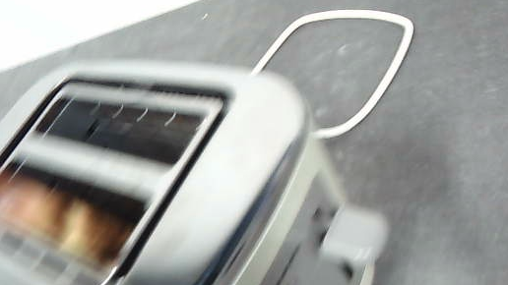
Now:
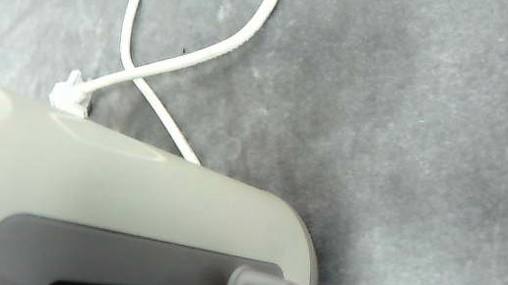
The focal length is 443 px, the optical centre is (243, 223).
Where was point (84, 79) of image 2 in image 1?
hidden
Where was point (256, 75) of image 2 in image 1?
[339, 155]
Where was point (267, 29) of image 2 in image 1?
[352, 132]
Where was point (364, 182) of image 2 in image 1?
[407, 234]
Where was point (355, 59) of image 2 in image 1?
[412, 165]
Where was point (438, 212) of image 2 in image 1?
[452, 259]
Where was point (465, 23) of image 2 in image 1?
[482, 163]
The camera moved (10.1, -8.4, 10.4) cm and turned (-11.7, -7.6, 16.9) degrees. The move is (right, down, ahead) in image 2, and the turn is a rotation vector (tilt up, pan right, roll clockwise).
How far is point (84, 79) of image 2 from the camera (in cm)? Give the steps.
In image 1: hidden, so can't triangulate
Depth by eye ≈ 42.4 cm
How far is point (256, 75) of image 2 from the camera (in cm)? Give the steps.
In image 1: (339, 155)
Lens distortion: small
Without the rotation = (339, 155) rotated by (11.7, 7.6, -16.9) degrees = (369, 17)
Shift in x = 369 − 256 = 113 px
Pixels from centre = 369 − 243 = 126 px
Depth = (focal length × move right − pixels from centre × move ahead) / shift = (443 × 10.1 − 126 × 10.4) / 113 = (4474.3 − 1310.4) / 113 = 3163.9 / 113 = 28.0 cm
